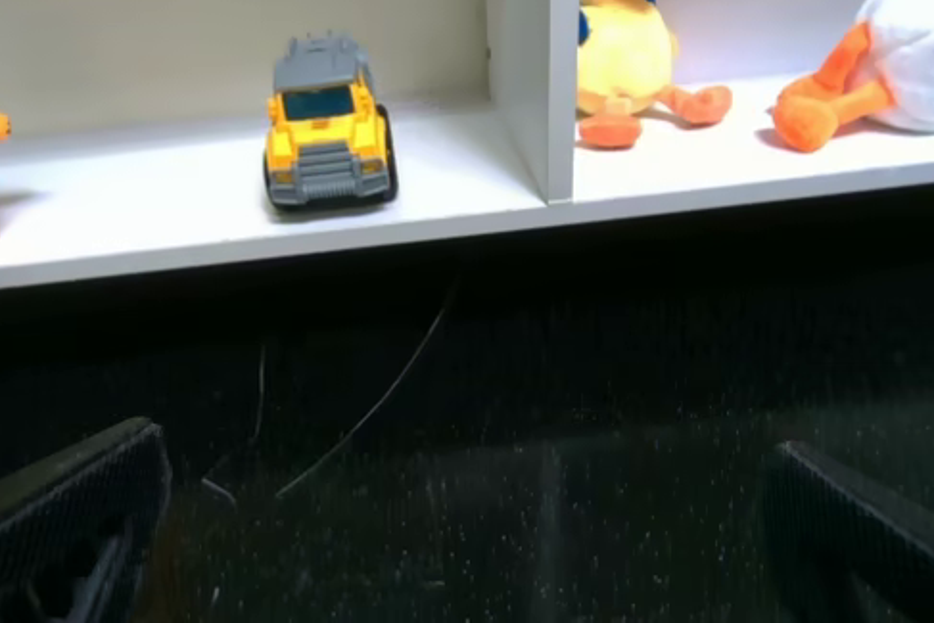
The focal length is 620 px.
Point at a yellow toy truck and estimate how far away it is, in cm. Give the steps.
Location: (326, 165)
Endpoints: (272, 125), (386, 116)
Apparent size = √((386 − 272)² + (125 − 116)²) = 114 px
True size ≈ 5.4 cm
Distance = focal length × true size / apparent size = 620 × 5.4 / 114 = 29.4 cm
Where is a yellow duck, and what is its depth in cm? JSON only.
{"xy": [626, 39], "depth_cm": 34.1}
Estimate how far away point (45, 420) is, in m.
0.34
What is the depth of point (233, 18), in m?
0.42
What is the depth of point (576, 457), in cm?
28.5
